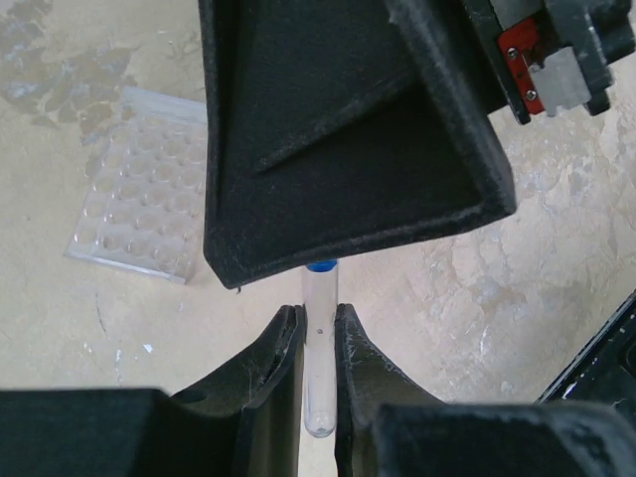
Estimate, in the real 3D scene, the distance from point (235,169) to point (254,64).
2.3 centimetres.

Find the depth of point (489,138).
6.3 centimetres.

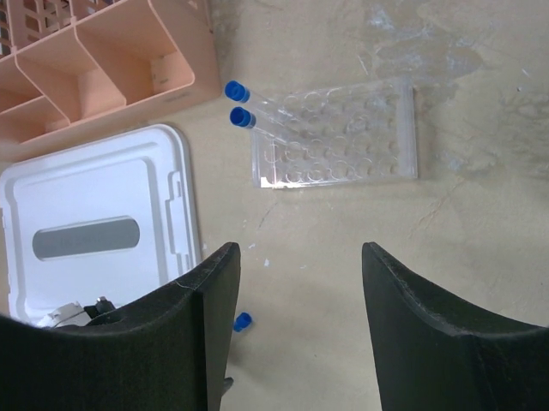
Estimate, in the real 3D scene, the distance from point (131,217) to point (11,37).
19.8 centimetres.

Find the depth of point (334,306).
32.4 centimetres.

